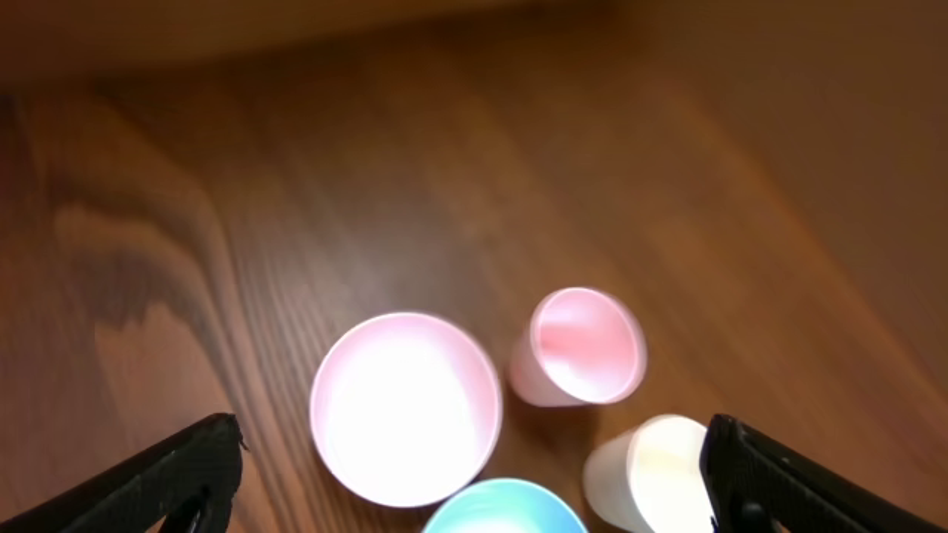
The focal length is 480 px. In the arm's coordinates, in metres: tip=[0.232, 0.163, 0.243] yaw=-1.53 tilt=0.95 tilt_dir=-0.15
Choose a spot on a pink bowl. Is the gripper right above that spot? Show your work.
Pink bowl: pixel (405, 406)
Going straight down, the gripper lands at: (371, 487)
Error right in the picture ≈ 0.018 m
Error up in the picture ≈ 0.054 m
Picture right, in the arm's axes = (cos(yaw), sin(yaw)) = (cos(-1.53), sin(-1.53)) = (0.041, -0.999)
Picture up, in the arm's axes = (-sin(yaw), cos(yaw)) = (0.999, 0.041)
Move = error right × picture right + error up × picture up = 0.018 × (0.041, -0.999) + 0.054 × (0.999, 0.041) = (0.055, -0.016) m
Target = tip + move = (0.232, 0.163) + (0.055, -0.016) = (0.287, 0.147) m
Length of the move = √(0.055² + (-0.016)²) = 0.057 m
Lined up (within 0.02 m)? 0.057 ≥ 0.02, so no
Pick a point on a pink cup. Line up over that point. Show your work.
Pink cup: pixel (582, 345)
Going straight down, the gripper lands at: (371, 487)
Error right in the picture ≈ 0.145 m
Error up in the picture ≈ 0.101 m
Picture right, in the arm's axes = (cos(yaw), sin(yaw)) = (cos(-1.53), sin(-1.53)) = (0.041, -0.999)
Picture up, in the arm's axes = (-sin(yaw), cos(yaw)) = (0.999, 0.041)
Move = error right × picture right + error up × picture up = 0.145 × (0.041, -0.999) + 0.101 × (0.999, 0.041) = (0.107, -0.141) m
Target = tip + move = (0.232, 0.163) + (0.107, -0.141) = (0.339, 0.022) m
Length of the move = √(0.107² + (-0.141)²) = 0.177 m
Already lined up (within 0.02 m)? 0.177 ≥ 0.02, so no
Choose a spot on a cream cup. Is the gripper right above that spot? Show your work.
Cream cup: pixel (652, 471)
Going straight down, the gripper lands at: (371, 487)
Error right in the picture ≈ 0.161 m
Error up in the picture ≈ 0.010 m
Picture right, in the arm's axes = (cos(yaw), sin(yaw)) = (cos(-1.53), sin(-1.53)) = (0.041, -0.999)
Picture up, in the arm's axes = (-sin(yaw), cos(yaw)) = (0.999, 0.041)
Move = error right × picture right + error up × picture up = 0.161 × (0.041, -0.999) + 0.010 × (0.999, 0.041) = (0.017, -0.160) m
Target = tip + move = (0.232, 0.163) + (0.017, -0.160) = (0.249, 0.003) m
Length of the move = √(0.017² + (-0.160)²) = 0.161 m
Lined up (within 0.02 m)? 0.161 ≥ 0.02, so no
